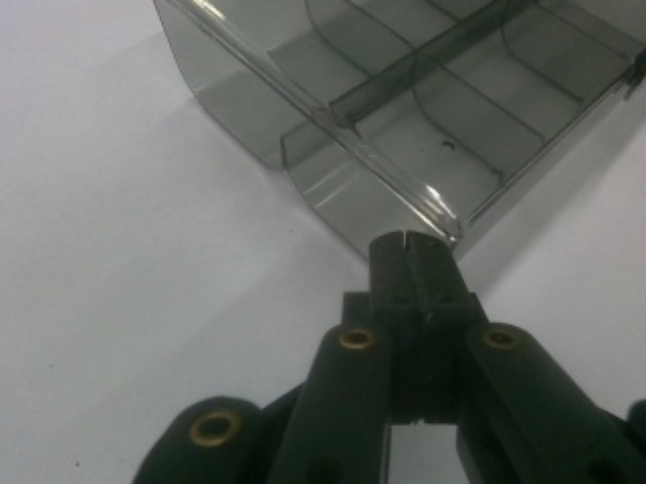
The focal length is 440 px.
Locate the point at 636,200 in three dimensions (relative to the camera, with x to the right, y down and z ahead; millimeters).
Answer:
(119, -16, 155)

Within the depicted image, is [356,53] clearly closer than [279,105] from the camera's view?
No

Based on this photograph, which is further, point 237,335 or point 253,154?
point 253,154

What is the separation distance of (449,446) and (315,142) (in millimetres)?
89

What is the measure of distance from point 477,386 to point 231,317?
84 mm

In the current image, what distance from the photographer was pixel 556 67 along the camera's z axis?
7.29 inches

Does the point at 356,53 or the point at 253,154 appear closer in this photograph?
the point at 253,154

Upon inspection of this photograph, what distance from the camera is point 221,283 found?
13.7 centimetres

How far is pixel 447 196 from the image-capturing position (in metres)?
0.152

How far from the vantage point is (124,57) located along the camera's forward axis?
0.606ft

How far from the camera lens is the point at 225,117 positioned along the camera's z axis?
159 mm

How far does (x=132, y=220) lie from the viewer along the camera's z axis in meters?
0.148

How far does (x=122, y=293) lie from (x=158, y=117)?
2.77 inches

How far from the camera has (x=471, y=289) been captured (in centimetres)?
13.7

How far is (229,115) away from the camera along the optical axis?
0.155 m

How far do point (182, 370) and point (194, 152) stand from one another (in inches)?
3.04

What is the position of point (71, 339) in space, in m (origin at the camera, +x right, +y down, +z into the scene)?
(-0.070, 0.027, 0.129)

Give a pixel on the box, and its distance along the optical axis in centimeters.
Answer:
[439, 91], 17.6 centimeters
